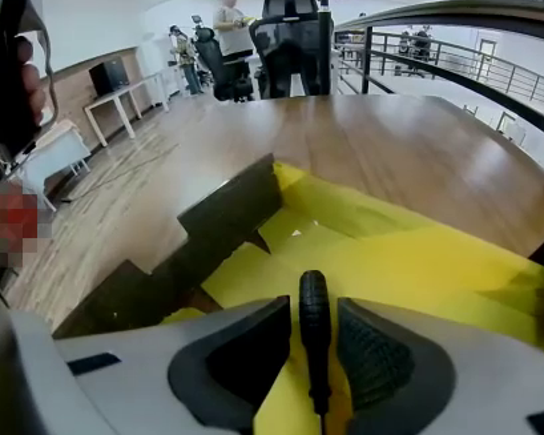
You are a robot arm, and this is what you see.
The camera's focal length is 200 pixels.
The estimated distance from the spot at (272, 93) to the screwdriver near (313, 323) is 158 centimetres.
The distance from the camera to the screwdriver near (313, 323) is 10 centimetres.
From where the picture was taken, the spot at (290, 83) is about 125 centimetres away.
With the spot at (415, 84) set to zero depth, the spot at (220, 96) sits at -86 centimetres.
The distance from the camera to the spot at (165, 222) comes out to 20 centimetres.
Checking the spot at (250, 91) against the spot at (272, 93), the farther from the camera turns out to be the spot at (250, 91).
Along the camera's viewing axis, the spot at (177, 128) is 281 centimetres out.
